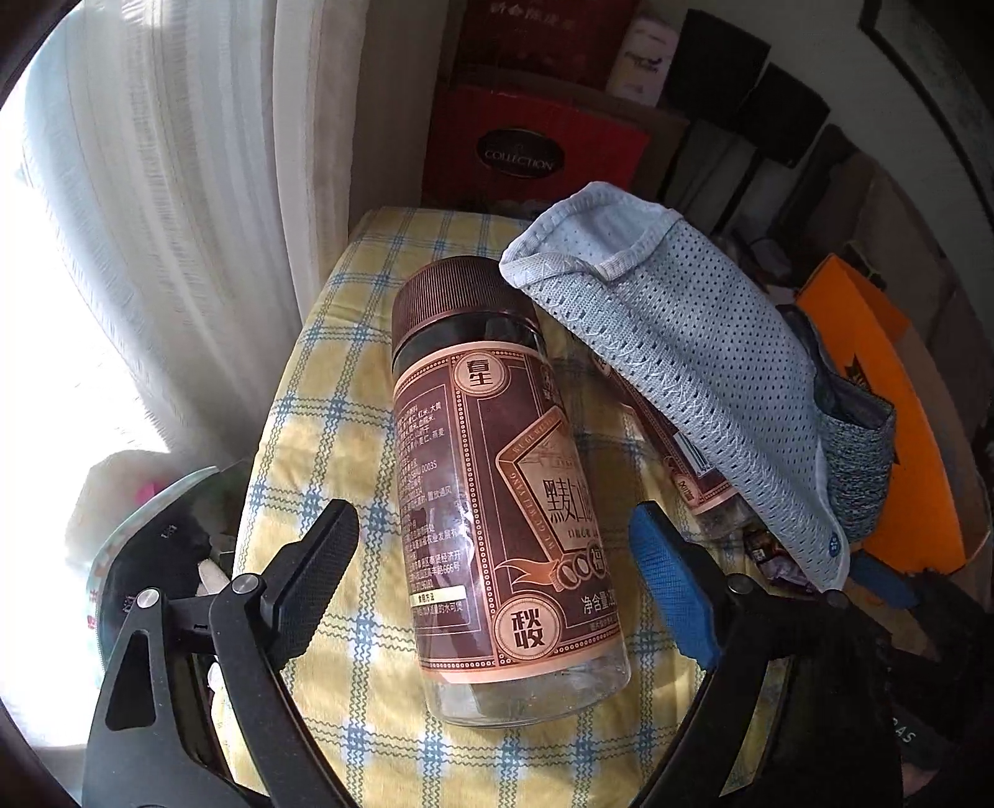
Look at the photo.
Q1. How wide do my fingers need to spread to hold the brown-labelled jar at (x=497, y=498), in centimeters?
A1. Probably around 5.6 cm.

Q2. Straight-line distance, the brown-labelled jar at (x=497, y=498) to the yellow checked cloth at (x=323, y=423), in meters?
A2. approx 0.104 m

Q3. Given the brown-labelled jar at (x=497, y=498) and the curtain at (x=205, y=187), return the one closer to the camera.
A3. The brown-labelled jar is closer to the camera.

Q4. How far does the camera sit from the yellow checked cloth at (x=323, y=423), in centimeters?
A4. 16.3 cm, roughly.

